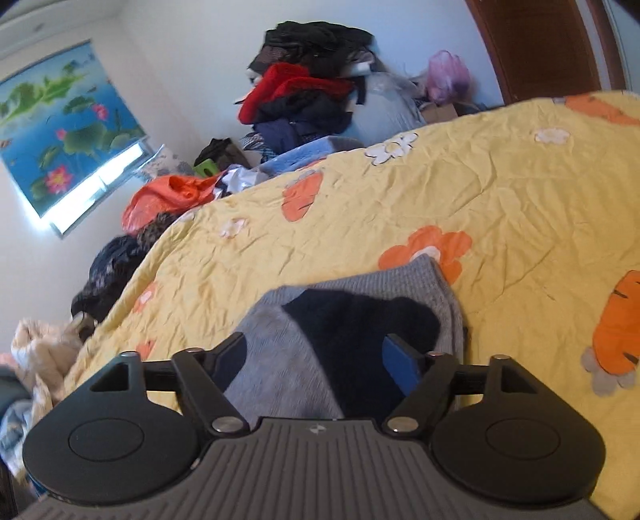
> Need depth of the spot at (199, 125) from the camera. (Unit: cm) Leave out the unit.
254.3
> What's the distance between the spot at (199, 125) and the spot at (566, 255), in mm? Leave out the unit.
3059
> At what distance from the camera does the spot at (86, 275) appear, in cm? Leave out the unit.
167.2
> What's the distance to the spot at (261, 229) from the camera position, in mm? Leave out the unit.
518
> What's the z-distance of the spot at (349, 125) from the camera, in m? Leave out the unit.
1.554
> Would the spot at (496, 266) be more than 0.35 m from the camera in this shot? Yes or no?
No
